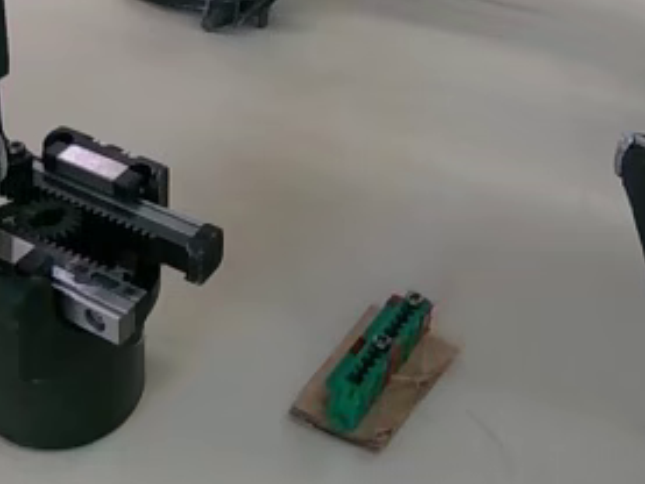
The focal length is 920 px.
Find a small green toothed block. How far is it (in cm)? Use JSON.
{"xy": [406, 319], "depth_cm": 27.2}
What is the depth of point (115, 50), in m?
0.43
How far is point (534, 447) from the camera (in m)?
0.25
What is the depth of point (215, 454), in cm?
24.9
